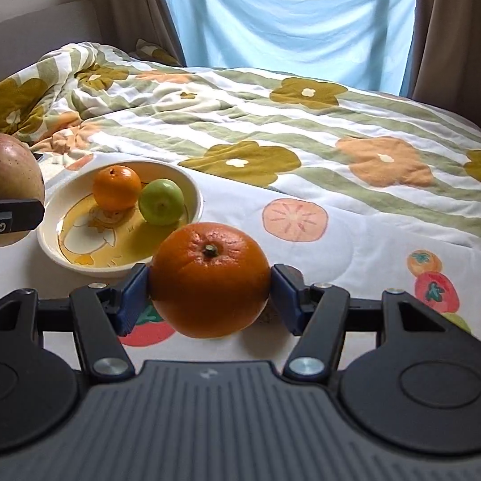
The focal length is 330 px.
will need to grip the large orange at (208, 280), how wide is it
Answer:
roughly 4.8 cm
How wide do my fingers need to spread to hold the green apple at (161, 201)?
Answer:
roughly 5.2 cm
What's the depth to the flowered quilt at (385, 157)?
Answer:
roughly 81.8 cm
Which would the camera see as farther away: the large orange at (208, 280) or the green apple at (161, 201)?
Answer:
the green apple
